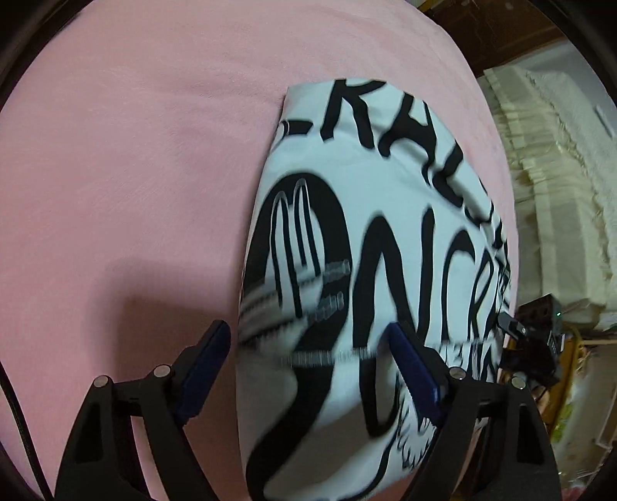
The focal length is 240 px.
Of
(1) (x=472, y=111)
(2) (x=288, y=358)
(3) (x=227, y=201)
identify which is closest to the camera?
(2) (x=288, y=358)

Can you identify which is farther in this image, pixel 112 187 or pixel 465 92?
pixel 465 92

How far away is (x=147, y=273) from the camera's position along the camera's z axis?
0.387ft

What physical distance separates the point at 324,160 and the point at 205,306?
113 millimetres

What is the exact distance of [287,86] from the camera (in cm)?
17.1

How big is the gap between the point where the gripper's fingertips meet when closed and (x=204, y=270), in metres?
0.07

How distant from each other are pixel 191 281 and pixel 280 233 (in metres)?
0.06

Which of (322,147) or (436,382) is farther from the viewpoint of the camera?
(322,147)

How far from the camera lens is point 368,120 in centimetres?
15.3

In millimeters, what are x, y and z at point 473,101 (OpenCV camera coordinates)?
(437, -422, 402)

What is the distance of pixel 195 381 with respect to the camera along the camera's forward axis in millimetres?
71

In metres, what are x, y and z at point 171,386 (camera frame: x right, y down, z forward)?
(-0.046, 0.042, 0.063)

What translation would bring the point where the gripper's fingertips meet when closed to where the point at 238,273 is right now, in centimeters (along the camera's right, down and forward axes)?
(-4.2, -2.7, 1.1)

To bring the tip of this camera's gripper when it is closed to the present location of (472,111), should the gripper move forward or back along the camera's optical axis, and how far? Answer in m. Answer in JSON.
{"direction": "forward", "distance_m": 0.243}

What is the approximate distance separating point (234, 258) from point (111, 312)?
0.287ft

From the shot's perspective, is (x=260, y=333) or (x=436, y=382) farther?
(x=260, y=333)

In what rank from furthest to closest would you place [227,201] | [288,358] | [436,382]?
[227,201], [288,358], [436,382]

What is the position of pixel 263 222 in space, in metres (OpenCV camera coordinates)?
(-0.023, -0.020, 0.122)

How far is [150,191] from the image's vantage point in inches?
4.78

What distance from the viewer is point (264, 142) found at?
0.516 ft

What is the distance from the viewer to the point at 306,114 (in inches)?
5.70

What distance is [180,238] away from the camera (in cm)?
12.9

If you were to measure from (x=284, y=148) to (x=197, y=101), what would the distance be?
0.09m

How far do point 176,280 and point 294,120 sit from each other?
12.9 cm

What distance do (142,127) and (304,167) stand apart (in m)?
0.12

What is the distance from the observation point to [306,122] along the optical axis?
0.14 m

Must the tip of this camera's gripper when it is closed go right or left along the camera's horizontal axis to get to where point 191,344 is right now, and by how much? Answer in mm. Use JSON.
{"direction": "left", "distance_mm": 69}
